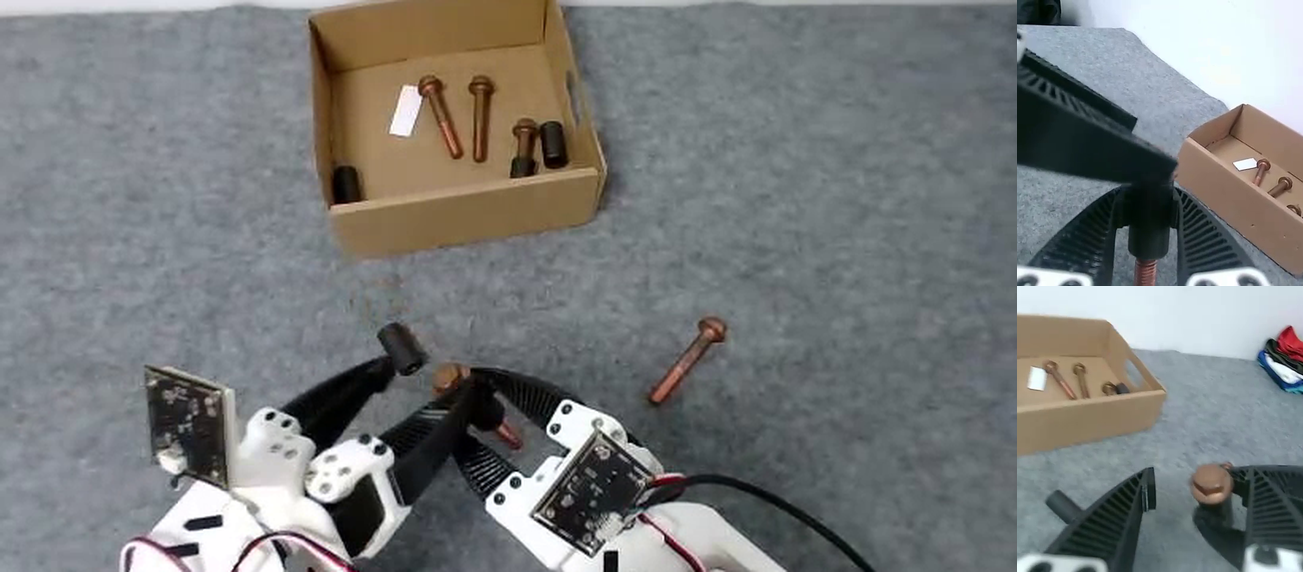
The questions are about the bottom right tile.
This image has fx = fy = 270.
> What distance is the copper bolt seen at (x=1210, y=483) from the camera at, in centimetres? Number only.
12.5
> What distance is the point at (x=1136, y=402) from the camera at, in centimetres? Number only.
33.1
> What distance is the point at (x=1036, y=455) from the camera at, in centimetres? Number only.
30.7
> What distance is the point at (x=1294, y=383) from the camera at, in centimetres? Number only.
61.8
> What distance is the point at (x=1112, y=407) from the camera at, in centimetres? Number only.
31.7
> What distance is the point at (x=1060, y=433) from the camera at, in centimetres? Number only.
30.5
